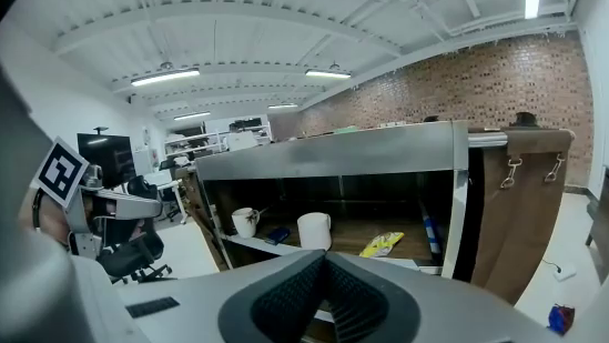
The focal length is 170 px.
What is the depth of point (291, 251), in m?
0.454
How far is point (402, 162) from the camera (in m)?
0.268
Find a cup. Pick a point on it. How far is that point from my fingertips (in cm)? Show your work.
Where the fingertips would meet: at (320, 248), depth ≈ 10.7 cm
Cup: at (314, 224), depth ≈ 42.1 cm
Forward = object depth − fingertip depth = 42.1 − 10.7 = 31.4 cm
Right of the fingertips ≈ -3.4 cm
Down from the fingertips ≈ 9.0 cm
Distance = √(forward² + right² + down²) = √(31.4² + (-3.4)² + 9.0²) = 32.8 cm
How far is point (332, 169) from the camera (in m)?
0.314
